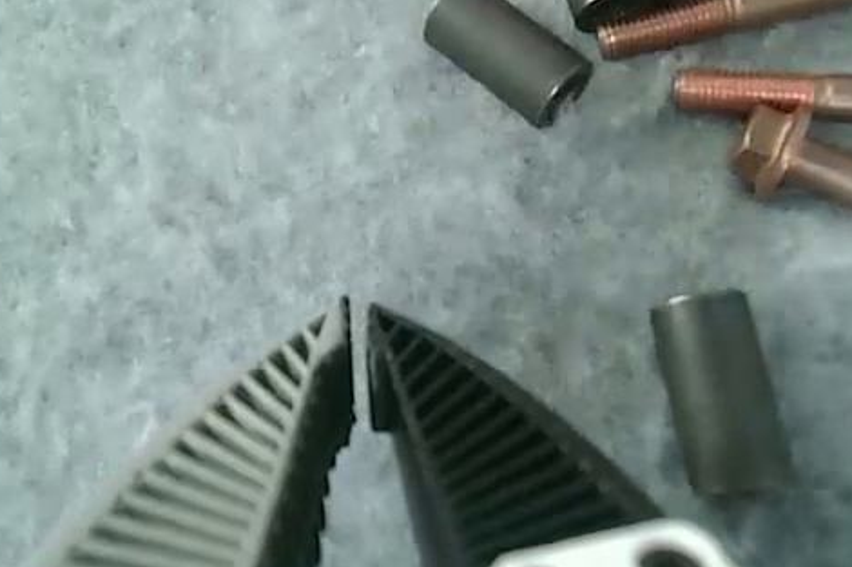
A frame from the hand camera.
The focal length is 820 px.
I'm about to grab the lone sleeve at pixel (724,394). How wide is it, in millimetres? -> Something like 17 mm.
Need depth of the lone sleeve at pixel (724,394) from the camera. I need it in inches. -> The lone sleeve at pixel (724,394) sits about 5.4 in away.
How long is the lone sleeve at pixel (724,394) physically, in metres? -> Roughly 0.033 m at its longest.
